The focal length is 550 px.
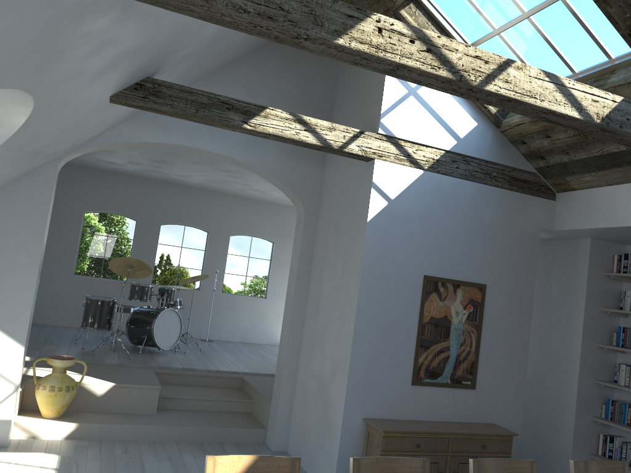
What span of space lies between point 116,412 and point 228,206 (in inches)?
224

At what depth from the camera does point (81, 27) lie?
8.99 ft

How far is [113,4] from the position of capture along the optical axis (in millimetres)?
2710

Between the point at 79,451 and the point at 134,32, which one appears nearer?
the point at 134,32

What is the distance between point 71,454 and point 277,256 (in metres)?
6.74

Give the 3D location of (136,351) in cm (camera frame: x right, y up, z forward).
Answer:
(-269, -173, 822)

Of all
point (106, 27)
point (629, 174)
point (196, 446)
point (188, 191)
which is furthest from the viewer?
point (188, 191)

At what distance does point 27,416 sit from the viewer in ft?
18.1

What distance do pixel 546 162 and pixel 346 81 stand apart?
2310mm

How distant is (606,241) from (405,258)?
2573 millimetres

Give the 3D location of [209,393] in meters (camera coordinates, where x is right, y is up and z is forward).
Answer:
(-1.35, -1.99, 6.94)

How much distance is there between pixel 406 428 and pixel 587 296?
8.88 ft

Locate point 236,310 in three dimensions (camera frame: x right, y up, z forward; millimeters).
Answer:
(-1594, -1507, 11090)

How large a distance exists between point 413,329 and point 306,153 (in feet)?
7.70

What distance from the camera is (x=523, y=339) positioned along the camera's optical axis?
5.67 meters

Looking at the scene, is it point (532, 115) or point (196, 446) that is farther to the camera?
point (196, 446)

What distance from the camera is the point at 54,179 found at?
526cm

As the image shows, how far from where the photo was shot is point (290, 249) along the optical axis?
11.6 meters

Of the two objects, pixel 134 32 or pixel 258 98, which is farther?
pixel 258 98

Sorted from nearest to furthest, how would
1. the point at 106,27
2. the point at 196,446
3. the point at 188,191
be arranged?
1. the point at 106,27
2. the point at 196,446
3. the point at 188,191

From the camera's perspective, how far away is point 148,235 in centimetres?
1051

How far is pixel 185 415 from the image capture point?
20.8 ft

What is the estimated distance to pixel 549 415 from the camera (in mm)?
6203
